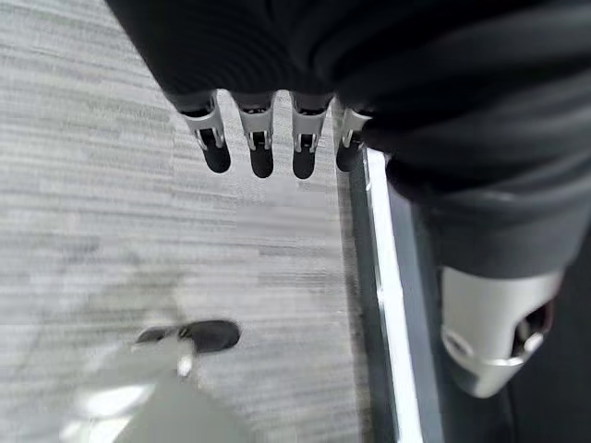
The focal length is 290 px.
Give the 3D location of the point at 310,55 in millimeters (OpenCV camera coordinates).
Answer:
(2, -39, 62)

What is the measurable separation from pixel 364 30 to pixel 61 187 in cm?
70.7

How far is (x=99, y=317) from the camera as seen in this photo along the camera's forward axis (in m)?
0.542

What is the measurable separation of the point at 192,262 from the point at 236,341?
0.195 meters

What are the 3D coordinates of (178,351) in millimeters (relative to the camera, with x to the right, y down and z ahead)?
(-124, 114, 292)

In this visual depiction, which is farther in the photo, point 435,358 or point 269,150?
point 435,358

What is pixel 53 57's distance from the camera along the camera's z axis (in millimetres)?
610

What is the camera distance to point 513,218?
4.9cm

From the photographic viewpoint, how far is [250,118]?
146 millimetres

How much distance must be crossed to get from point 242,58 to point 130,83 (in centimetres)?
76.2

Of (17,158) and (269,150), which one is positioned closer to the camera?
(269,150)

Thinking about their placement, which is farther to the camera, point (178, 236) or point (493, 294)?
point (178, 236)

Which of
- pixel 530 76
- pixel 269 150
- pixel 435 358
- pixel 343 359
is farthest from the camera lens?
pixel 343 359

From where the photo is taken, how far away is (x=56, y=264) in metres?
0.535

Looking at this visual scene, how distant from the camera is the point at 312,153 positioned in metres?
0.161

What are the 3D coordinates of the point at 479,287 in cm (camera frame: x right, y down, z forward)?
(3.9, 1.1, 6.4)

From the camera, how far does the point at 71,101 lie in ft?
1.986

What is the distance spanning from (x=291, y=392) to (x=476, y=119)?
70.2 centimetres

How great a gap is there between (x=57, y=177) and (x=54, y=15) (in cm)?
38.7

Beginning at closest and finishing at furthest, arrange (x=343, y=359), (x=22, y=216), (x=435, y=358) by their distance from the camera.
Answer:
(x=22, y=216)
(x=435, y=358)
(x=343, y=359)

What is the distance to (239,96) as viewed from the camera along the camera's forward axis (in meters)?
0.109

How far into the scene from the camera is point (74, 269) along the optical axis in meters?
0.544

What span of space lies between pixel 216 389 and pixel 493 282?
0.643m
